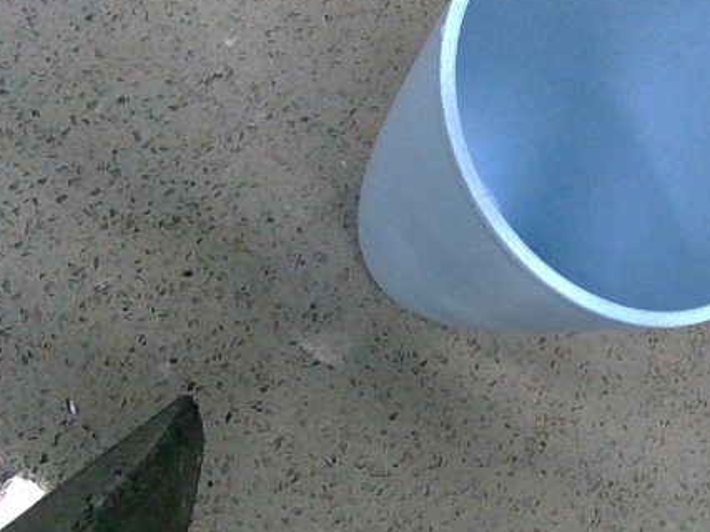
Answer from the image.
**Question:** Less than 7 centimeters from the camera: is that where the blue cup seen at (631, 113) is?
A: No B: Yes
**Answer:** A

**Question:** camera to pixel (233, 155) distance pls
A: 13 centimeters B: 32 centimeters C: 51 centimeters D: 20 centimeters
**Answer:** D

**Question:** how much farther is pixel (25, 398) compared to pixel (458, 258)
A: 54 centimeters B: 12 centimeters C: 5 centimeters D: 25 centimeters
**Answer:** C

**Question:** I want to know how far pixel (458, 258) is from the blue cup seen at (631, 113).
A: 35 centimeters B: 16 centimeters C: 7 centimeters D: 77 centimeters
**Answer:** C

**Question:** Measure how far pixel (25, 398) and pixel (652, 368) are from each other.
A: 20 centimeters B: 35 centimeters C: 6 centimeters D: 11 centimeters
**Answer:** A

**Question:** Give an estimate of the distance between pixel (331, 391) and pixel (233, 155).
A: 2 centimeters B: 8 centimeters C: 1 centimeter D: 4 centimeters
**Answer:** B

